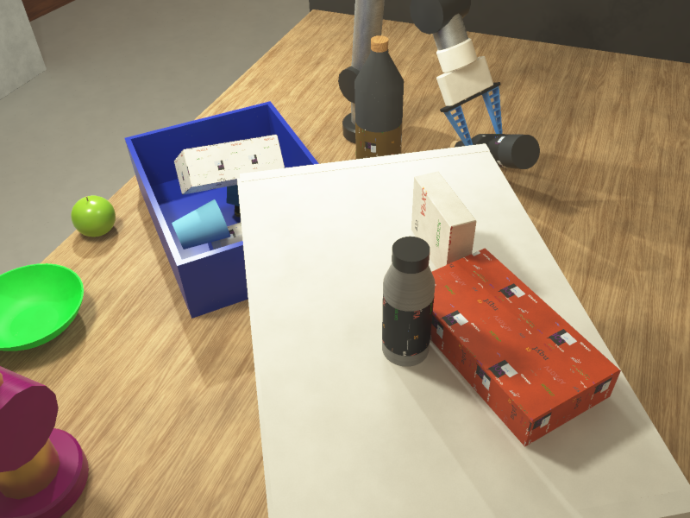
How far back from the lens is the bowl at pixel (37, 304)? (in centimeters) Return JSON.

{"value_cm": 111.2}

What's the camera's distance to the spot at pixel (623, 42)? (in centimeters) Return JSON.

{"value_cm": 171.0}

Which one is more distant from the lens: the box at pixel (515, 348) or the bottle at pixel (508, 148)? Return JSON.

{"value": "bottle"}

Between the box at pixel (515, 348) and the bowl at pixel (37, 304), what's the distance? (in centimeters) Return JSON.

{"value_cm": 86.7}

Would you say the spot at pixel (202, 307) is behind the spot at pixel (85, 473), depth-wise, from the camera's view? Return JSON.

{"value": true}

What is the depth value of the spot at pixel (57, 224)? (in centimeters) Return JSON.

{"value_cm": 245.7}

